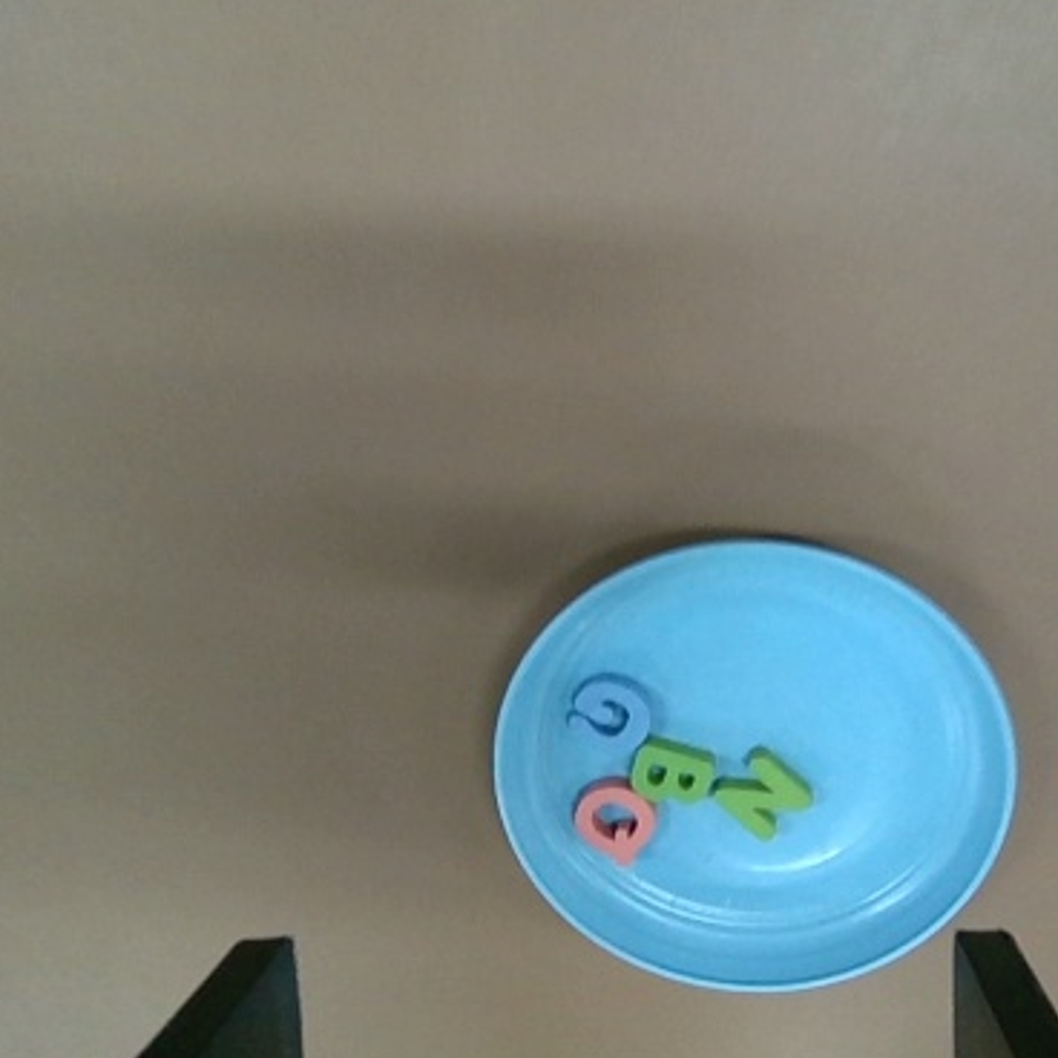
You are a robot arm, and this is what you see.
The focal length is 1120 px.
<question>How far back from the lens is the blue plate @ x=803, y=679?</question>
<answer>427 mm</answer>
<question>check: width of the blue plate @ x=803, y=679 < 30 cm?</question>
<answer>Yes</answer>
